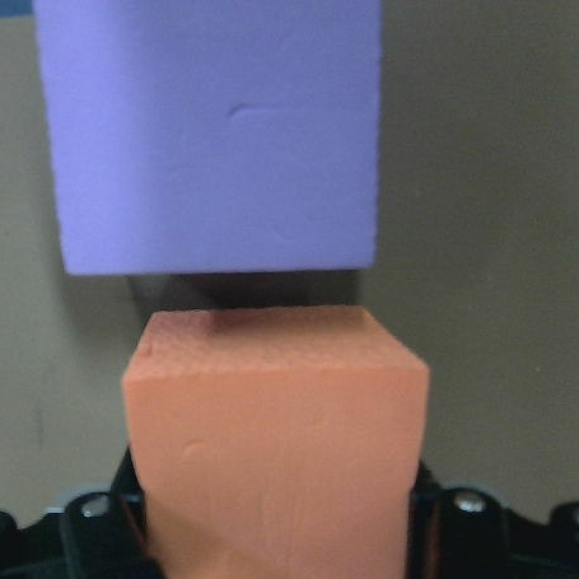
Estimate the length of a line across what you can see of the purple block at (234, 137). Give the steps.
Physical size ≈ 5.8 cm
Edges: (50, 137), (376, 137)
Apparent size = 376 - 50 = 326 px
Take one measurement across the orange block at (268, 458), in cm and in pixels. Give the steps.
Physical size ≈ 5.5 cm
Edges: (134, 458), (418, 458)
Apparent size = 418 - 134 = 284 px
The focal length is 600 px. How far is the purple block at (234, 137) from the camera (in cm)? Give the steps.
Distance from the camera = focal length × physical size / apparent size = 600 × 5.8 / 326 = 10.7 cm
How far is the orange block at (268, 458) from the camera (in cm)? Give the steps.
Distance from the camera = focal length × physical size / apparent size = 600 × 5.5 / 284 = 11.6 cm
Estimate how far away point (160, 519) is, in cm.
10.5
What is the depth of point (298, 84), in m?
0.104
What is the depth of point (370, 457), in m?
0.114
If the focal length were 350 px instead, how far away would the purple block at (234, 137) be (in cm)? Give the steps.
Distance from the camera = focal length × physical size / apparent size = 350 × 5.8 / 326 = 6.2 cm
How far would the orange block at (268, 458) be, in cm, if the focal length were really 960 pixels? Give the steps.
Distance from the camera = focal length × physical size / apparent size = 960 × 5.5 / 284 = 18.6 cm
